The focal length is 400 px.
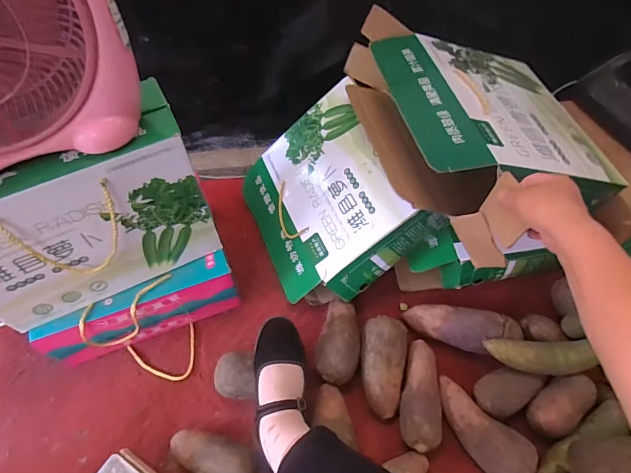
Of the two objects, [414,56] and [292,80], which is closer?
[414,56]

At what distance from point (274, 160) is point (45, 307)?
1.685ft

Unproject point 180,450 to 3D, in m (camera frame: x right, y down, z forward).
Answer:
(-0.219, 0.349, 0.645)

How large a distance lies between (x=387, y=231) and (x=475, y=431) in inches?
13.92

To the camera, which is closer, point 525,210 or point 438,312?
point 525,210

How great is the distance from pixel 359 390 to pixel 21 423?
603mm

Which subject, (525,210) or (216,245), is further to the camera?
(216,245)

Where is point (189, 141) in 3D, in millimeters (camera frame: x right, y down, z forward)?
(-301, -226, 954)

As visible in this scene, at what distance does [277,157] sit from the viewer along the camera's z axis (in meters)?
0.89

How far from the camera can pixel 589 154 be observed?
647mm

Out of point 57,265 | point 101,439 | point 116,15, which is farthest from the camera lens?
point 101,439

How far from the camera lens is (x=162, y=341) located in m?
0.79

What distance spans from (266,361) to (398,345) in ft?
0.77

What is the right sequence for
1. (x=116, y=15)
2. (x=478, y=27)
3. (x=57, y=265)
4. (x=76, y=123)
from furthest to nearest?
(x=478, y=27) > (x=57, y=265) > (x=76, y=123) > (x=116, y=15)

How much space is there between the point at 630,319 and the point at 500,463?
16.74 inches

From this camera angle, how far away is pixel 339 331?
713mm

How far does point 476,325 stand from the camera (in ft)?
2.33

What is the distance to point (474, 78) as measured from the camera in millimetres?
685

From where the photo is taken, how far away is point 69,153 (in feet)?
1.64

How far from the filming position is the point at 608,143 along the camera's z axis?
2.841 ft

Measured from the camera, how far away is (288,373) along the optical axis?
0.63m

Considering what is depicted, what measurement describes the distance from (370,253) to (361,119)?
243 millimetres

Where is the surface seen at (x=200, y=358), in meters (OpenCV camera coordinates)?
(-0.220, 0.235, 0.764)
